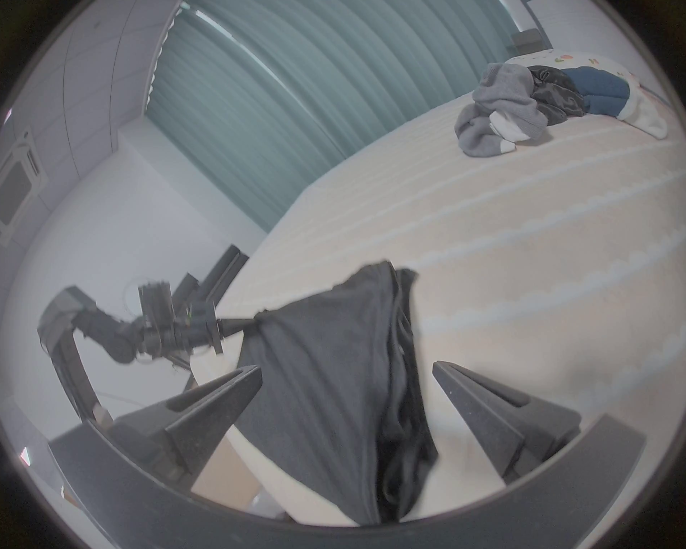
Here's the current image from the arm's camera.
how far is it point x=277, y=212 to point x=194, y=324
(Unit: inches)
I get 86.6 inches.
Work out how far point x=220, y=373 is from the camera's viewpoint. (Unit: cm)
36.0 centimeters.
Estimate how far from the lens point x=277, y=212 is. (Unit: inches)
I'd say 86.7 inches.
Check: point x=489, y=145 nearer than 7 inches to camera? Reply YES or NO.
NO
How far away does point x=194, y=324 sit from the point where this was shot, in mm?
Maybe 260 millimeters.
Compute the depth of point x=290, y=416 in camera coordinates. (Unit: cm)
Around 16.2 centimeters.
